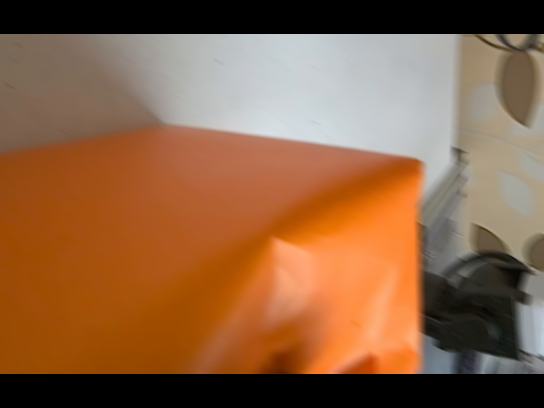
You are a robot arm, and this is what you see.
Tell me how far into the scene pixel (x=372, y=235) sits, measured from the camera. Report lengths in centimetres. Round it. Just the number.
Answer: 11
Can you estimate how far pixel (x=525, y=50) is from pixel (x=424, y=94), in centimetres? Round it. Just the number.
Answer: 21
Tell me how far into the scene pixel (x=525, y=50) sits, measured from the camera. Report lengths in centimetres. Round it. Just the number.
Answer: 53
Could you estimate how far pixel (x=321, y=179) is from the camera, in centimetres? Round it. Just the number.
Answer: 11
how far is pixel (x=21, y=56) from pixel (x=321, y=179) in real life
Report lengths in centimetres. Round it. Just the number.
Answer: 12
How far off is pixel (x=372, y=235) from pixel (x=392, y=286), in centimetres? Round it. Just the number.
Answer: 2
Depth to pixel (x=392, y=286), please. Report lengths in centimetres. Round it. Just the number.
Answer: 12
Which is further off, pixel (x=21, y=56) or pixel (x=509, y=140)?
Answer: pixel (x=509, y=140)
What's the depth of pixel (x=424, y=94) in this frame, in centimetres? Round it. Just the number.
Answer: 47
